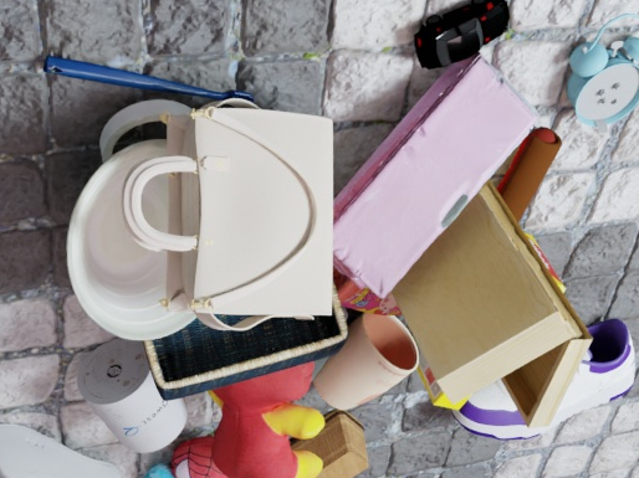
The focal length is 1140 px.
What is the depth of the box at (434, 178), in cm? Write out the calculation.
Edges: (502, 75), (335, 269)
True size ~ 23.7 cm
Size in the image = sqrt((502 - 335)**2 + (269 - 75)**2) = 256 px
Distance = focal length * true size / size in the image = 1140 * 23.7 / 256 = 105.5 cm
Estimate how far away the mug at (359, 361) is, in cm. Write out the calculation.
Edges: (317, 394), (406, 328)
True size ~ 12.5 cm
Size in the image = sqrt((406 - 317)**2 + (394 - 328)**2) = 111 px
Distance = focal length * true size / size in the image = 1140 * 12.5 / 111 = 128.4 cm
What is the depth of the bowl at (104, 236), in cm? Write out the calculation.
Edges: (111, 155), (141, 341)
True size ~ 16.7 cm
Size in the image = sqrt((141 - 111)**2 + (341 - 155)**2) = 188 px
Distance = focal length * true size / size in the image = 1140 * 16.7 / 188 = 101.3 cm
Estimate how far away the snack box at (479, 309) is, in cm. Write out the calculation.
Edges: (419, 372), (562, 289)
True size ~ 18.5 cm
Size in the image = sqrt((562 - 419)**2 + (372 - 289)**2) = 165 px
Distance = focal length * true size / size in the image = 1140 * 18.5 / 165 = 127.8 cm
